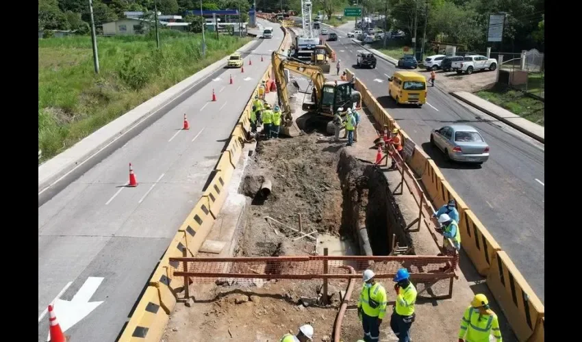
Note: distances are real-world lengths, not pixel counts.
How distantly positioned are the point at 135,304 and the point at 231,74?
1517 inches

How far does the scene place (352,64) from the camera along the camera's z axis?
54750 millimetres

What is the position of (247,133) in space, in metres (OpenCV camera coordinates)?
(-2.09, -1.83, 22.53)

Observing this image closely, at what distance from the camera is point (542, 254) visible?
12.4 meters

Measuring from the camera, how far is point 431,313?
9.53 meters

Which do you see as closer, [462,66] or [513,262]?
[513,262]

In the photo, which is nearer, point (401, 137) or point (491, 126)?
point (401, 137)

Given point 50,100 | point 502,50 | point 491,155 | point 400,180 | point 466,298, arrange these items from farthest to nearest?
1. point 502,50
2. point 50,100
3. point 491,155
4. point 400,180
5. point 466,298

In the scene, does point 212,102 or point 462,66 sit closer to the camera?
point 212,102

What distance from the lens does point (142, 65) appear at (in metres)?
42.6

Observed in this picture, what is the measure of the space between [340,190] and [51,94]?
2407 centimetres

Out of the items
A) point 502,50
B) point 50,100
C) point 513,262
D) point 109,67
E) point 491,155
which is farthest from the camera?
point 502,50

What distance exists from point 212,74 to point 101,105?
47.0 ft

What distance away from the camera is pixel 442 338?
8766 mm

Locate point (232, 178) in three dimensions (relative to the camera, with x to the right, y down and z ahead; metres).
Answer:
(-2.19, 0.29, 17.56)

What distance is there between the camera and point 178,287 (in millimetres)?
10203

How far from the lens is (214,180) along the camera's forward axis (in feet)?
50.0

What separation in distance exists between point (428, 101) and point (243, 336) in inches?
1102

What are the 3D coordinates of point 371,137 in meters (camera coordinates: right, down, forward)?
(3.87, -1.63, 22.56)

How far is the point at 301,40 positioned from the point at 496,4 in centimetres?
2613

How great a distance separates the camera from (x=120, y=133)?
24.5 metres

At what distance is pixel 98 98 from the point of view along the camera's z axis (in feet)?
115

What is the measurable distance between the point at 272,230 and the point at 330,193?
3.79m
